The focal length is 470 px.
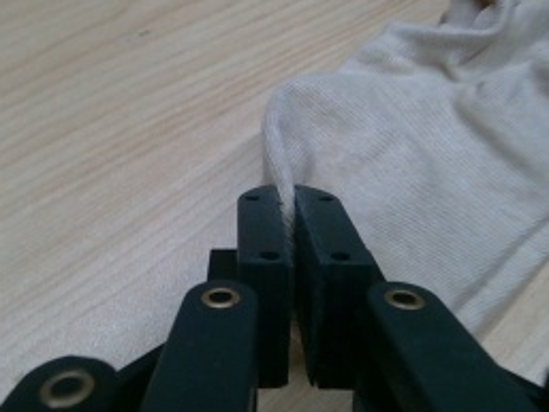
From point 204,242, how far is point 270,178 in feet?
0.10

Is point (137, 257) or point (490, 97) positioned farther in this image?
point (490, 97)

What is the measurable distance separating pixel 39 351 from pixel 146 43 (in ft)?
0.43

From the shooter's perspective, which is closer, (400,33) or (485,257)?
(485,257)

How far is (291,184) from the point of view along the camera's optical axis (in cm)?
12.1

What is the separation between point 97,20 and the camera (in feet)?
0.67

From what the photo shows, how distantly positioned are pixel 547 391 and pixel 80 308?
0.371 ft

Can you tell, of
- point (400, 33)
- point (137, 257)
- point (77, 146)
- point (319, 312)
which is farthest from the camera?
point (400, 33)

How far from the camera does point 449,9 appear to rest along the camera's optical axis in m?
0.20

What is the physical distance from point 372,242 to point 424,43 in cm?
9.9

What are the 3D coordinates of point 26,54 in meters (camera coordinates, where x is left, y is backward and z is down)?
(0.106, -0.189, -0.065)

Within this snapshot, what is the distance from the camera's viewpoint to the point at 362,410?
7.5cm

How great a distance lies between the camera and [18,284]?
13.2cm

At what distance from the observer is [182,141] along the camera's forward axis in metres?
0.17

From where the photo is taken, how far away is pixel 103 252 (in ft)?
0.46

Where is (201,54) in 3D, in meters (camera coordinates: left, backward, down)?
(0.031, -0.193, -0.064)

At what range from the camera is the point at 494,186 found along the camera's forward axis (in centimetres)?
14.2

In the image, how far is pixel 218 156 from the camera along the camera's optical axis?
162mm

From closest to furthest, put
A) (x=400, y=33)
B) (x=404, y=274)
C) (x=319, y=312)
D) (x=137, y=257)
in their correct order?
(x=319, y=312), (x=404, y=274), (x=137, y=257), (x=400, y=33)

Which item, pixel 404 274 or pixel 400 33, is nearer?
pixel 404 274

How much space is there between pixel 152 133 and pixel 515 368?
13.3 cm

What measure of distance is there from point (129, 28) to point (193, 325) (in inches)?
6.88

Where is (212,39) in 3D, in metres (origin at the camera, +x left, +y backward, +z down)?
(0.027, -0.198, -0.072)
